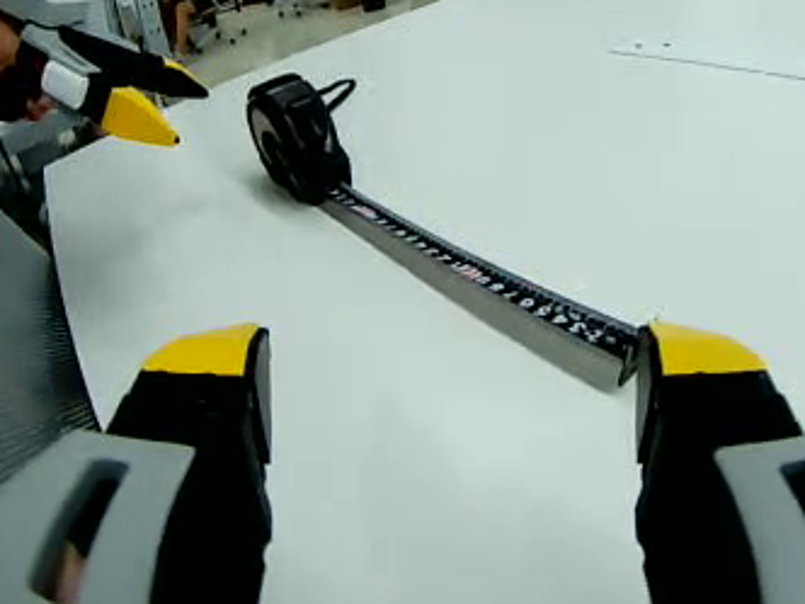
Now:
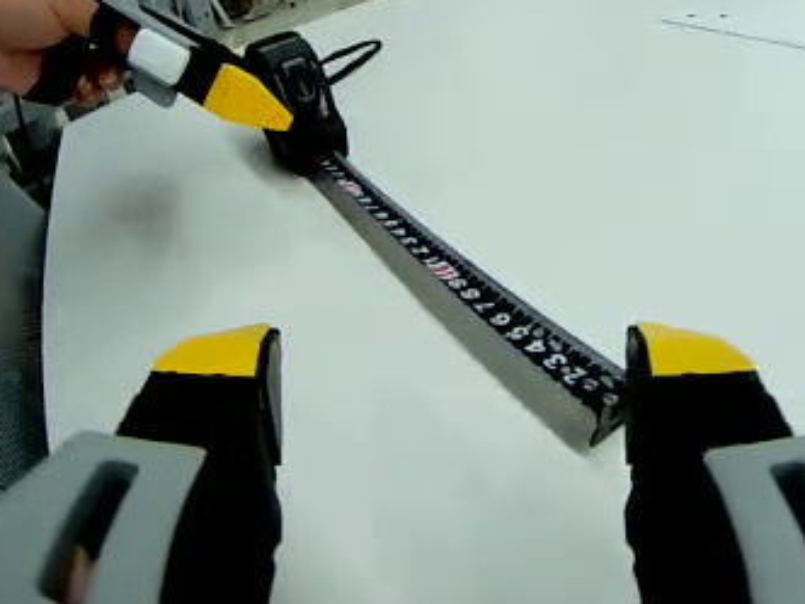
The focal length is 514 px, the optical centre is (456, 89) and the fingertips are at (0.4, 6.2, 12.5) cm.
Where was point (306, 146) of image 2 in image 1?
[315, 178]
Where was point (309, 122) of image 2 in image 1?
[316, 156]
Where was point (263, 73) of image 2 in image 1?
[272, 114]
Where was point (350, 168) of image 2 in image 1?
[359, 196]
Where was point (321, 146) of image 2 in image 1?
[328, 177]
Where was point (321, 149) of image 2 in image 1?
[328, 179]
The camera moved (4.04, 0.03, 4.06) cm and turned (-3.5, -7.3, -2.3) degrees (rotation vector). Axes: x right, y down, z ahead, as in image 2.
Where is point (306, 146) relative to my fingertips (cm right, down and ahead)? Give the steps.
Match in image 1: (315, 178)
Lens distortion: small
Corrected for the turn = (315, 178) rotated by (3.5, 7.3, 2.3) degrees = (382, 140)
Shift in x = 382 - 306 = 76 px
Pixels from centre = 382 - 456 = -74 px
Depth = (focal length * move right - pixels from centre * move ahead) / shift = (514 * 4.04 - (-74) * 4.06) / 76 = (2076.56 - (-300.44)) / 76 = 2377 / 76 = 31.3 cm
Right of the camera ≈ -9.4 cm
Down from the camera ≈ 3.6 cm
Offset = (right, down, depth) - fingertips = (-9.4, 3.6, 31.3) - (0.4, 6.2, 12.5) = (-9.8, -2.6, 18.8) cm
Is that point where the fingertips would close? no
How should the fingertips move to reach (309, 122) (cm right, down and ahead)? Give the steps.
Match in image 1: (316, 156)
Lens distortion: small
Corrected for the turn = (316, 156) rotated by (3.5, 7.3, 2.3) degrees = (383, 119)
Shift in x = 383 - 309 = 74 px
Pixels from centre = 383 - 456 = -73 px
Depth = (focal length * move right - pixels from centre * move ahead) / shift = (514 * 4.04 - (-73) * 4.06) / 74 = (2076.56 - (-296.38)) / 74 = 2372.94 / 74 = 32.1 cm
Right of the camera ≈ -9.5 cm
Down from the camera ≈ 2.1 cm
Offset = (right, down, depth) - fingertips = (-9.5, 2.1, 32.1) - (0.4, 6.2, 12.5) = (-9.9, -4.1, 19.6) cm
Is that point where the fingertips would close? no
